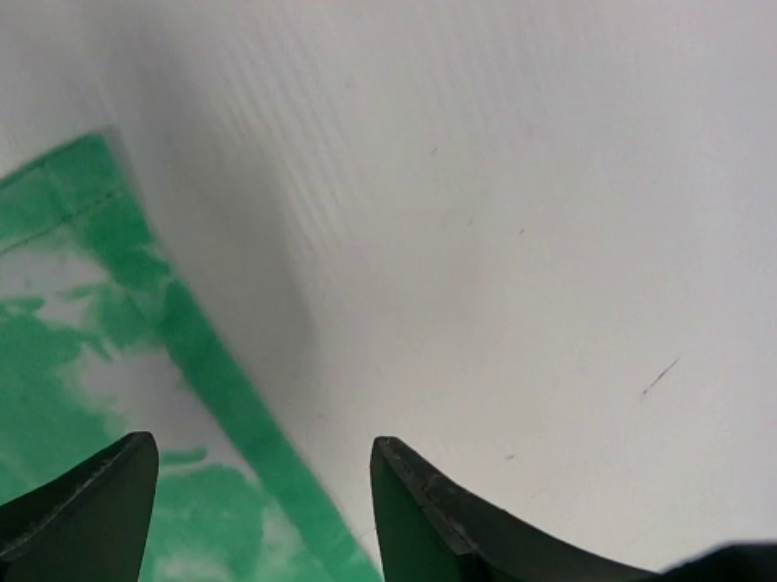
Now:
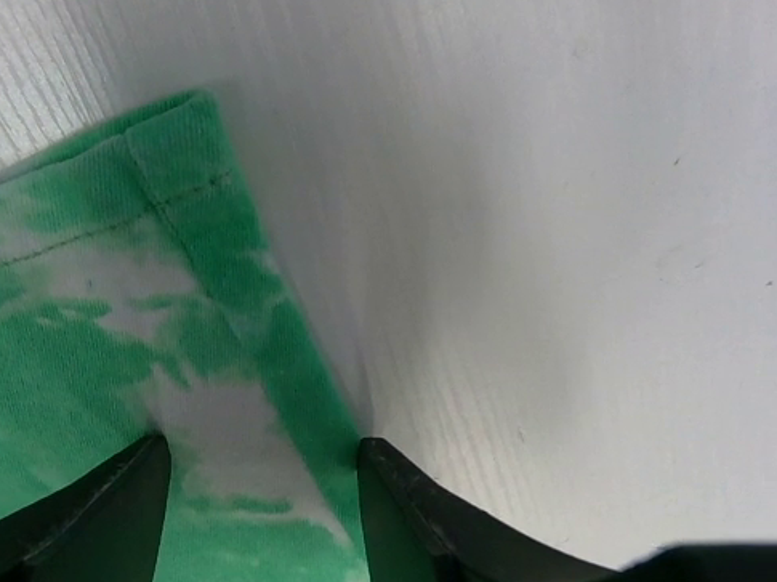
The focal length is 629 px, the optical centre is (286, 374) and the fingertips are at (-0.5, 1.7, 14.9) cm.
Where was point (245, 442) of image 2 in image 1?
[160, 401]
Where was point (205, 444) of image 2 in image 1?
[129, 408]
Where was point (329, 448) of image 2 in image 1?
[228, 398]
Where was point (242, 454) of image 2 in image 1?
[159, 412]
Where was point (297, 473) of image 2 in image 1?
[206, 423]
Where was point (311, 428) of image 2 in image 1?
[211, 383]
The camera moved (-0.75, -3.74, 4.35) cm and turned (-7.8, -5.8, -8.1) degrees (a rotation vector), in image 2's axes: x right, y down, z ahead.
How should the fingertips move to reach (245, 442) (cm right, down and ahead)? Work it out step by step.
Same point in image 1: (160, 401)
Lens distortion: small
Without the rotation = (160, 401) rotated by (7.8, 5.8, 8.1) degrees = (228, 302)
Disparity in y = 302 - 442 = -140 px
Pixels from centre = 302 - 374 = -72 px
Depth = (focal length * move down - pixels from centre * move ahead) / disparity = (629 * (-3.74) - (-72) * 4.35) / (-140) = (-2352.46 - (-313.2)) / (-140) = -2039.26 / (-140) = 14.6 cm
Right of the camera = (x - centre x) * depth / focal length = (245 - 286) * 14.6 / 629 = -1.0 cm
Down from the camera = (y - centre y) * depth / focal length = (442 - 374) * 14.6 / 629 = 1.6 cm
Offset = (right, down, depth) - fingertips = (-1.0, 1.6, 14.6) - (-0.5, 1.7, 14.9) = (-0.5, -0.1, -0.3) cm
If I closed now, would that point be between the fingertips? yes
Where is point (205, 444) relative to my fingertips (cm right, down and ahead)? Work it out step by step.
Same point in image 1: (129, 408)
Lens distortion: small
Without the rotation = (129, 408) rotated by (7.8, 5.8, 8.1) degrees = (197, 305)
Disparity in y = 305 - 444 = -139 px
Pixels from centre = 305 - 374 = -69 px
Depth = (focal length * move down - pixels from centre * move ahead) / disparity = (629 * (-3.74) - (-69) * 4.35) / (-139) = (-2352.46 - (-300.15)) / (-139) = -2052.31 / (-139) = 14.8 cm
Right of the camera = (x - centre x) * depth / focal length = (205 - 286) * 14.8 / 629 = -1.9 cm
Down from the camera = (y - centre y) * depth / focal length = (444 - 374) * 14.8 / 629 = 1.6 cm
Offset = (right, down, depth) - fingertips = (-1.9, 1.6, 14.8) - (-0.5, 1.7, 14.9) = (-1.4, -0.1, -0.1) cm
If I closed now, would that point be between the fingertips? yes
